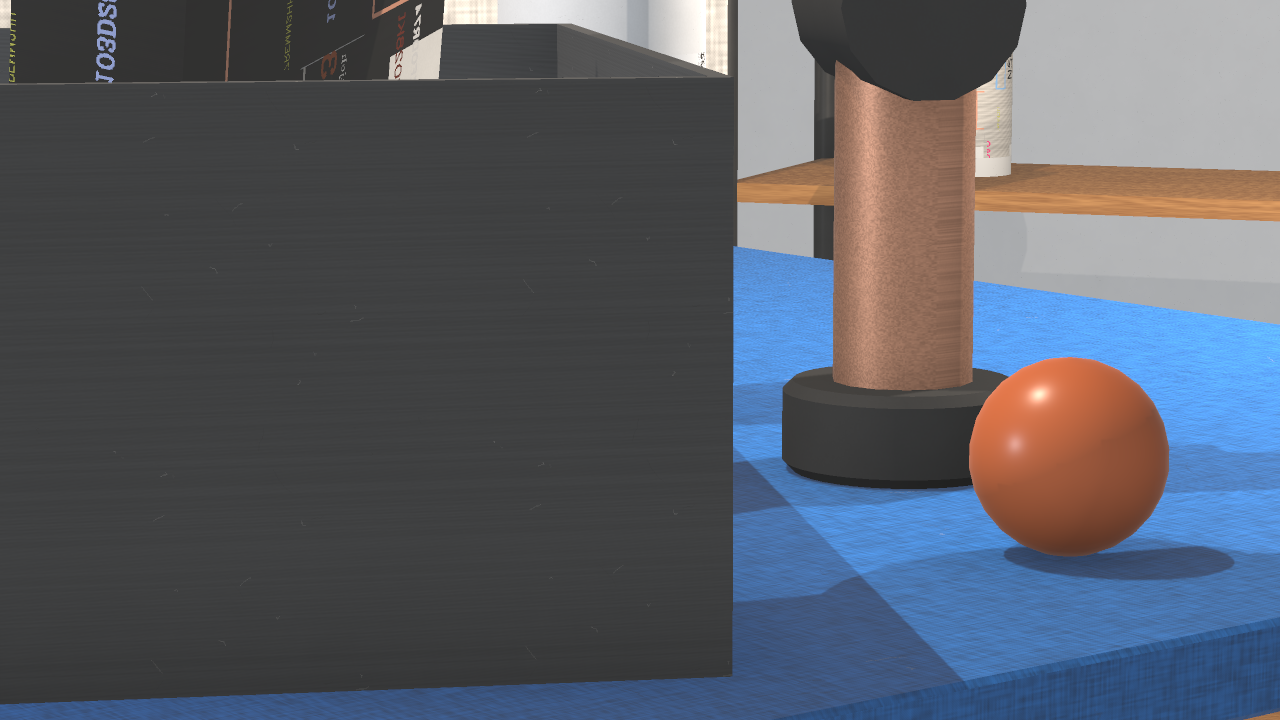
Q1. What is the distance between the ball at x=1069, y=456 and the surface at x=478, y=349, measured point to point?
A1. ~23.9 cm

Q2. What distance is the ball at x=1069, y=456 from the camera at?
A2. It's roughly 100.0 cm from the lens.

Q3. The surface at x=614, y=577 or the surface at x=1110, y=22: which one is nearer the camera?
A3. the surface at x=614, y=577

Q4. How much distance separates the camera from the surface at x=478, y=349?
A4. I'd estimate 85.2 cm.

Q5. the surface at x=991, y=7 further than 240 cm from cam
Yes or no?
A5. No.

Q6. Who's farther from the camera here, the surface at x=513, y=41 or the surface at x=10, y=73?
A6. The surface at x=513, y=41, by depth.

